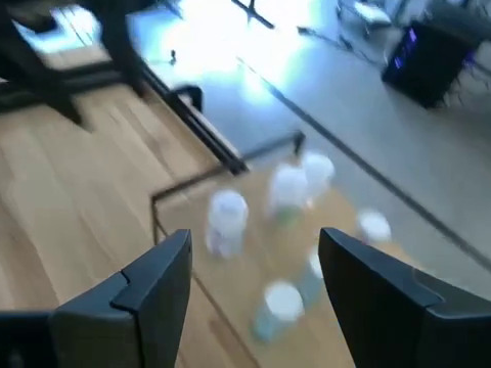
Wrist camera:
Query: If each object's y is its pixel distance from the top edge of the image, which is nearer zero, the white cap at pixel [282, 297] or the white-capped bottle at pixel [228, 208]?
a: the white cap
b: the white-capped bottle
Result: b: the white-capped bottle
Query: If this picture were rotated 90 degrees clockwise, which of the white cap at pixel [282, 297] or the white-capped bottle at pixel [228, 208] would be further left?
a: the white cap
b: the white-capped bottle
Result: a: the white cap
